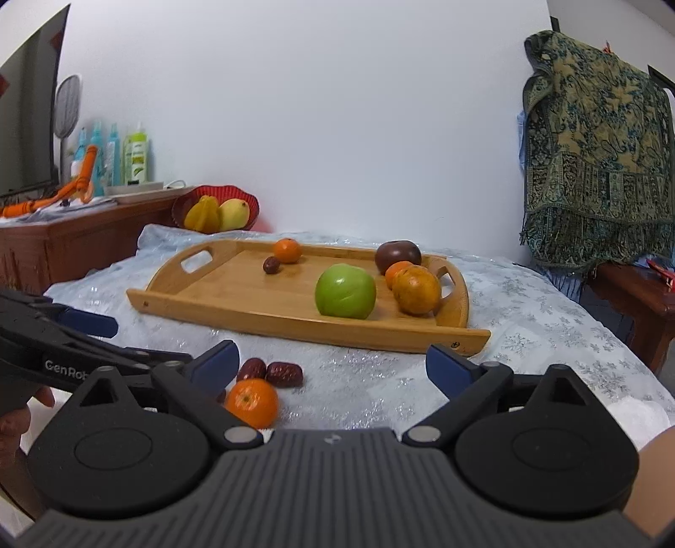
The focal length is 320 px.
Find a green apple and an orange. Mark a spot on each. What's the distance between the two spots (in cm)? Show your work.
Green apple: at (345, 291), depth ≈ 27.9 cm
Orange: at (287, 250), depth ≈ 46.4 cm
Difference in the image plane ≈ 9.4 cm
Depth difference = 46.4 - 27.9 = 18.5 cm
Total distance = sqrt(difference in the image plane^2 + depth difference^2) = sqrt(9.4^2 + 18.5^2) = 20.8 cm
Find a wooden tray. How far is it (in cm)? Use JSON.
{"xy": [228, 294], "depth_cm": 36.0}
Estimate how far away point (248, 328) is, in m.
0.290
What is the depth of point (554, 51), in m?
0.531
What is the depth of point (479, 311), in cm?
35.2
